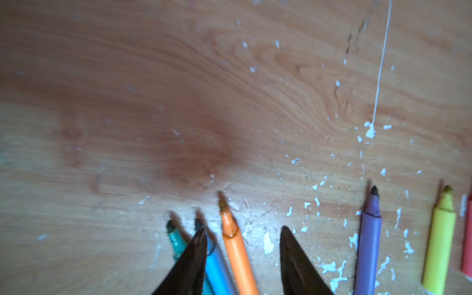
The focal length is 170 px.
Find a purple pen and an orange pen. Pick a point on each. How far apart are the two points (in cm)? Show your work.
Purple pen: at (371, 221), depth ≈ 16.0 cm
Orange pen: at (233, 240), depth ≈ 13.1 cm
Offset in the image plane ≈ 13.2 cm
Depth offset = 16.0 − 13.1 = 2.9 cm
Total distance = √(offset in the image plane² + depth offset²) = √(13.2² + 2.9²) = 13.5 cm
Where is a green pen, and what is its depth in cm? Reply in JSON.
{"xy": [179, 244], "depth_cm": 12.4}
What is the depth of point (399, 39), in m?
0.158
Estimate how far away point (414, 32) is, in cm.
16.1
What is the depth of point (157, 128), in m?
0.121
